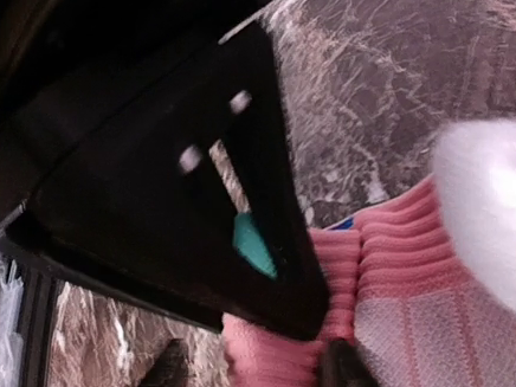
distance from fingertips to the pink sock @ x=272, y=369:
0.6 centimeters
